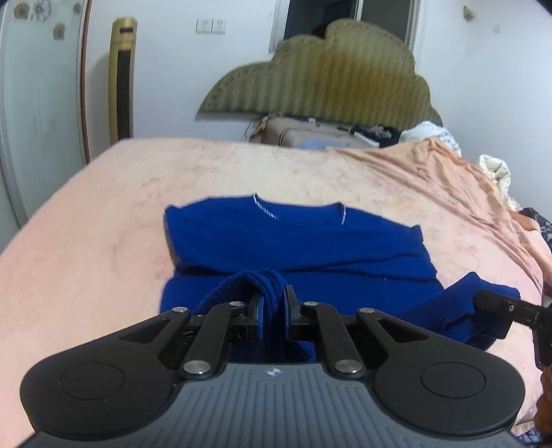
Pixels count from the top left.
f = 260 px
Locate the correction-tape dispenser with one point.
Not found

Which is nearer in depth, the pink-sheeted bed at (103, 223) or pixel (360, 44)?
pink-sheeted bed at (103, 223)

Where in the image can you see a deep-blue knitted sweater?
(293, 241)

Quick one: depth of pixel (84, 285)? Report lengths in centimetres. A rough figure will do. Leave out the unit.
27

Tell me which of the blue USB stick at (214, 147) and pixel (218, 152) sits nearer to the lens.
No blue USB stick in this image

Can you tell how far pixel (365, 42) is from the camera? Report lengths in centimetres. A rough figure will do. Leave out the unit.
131

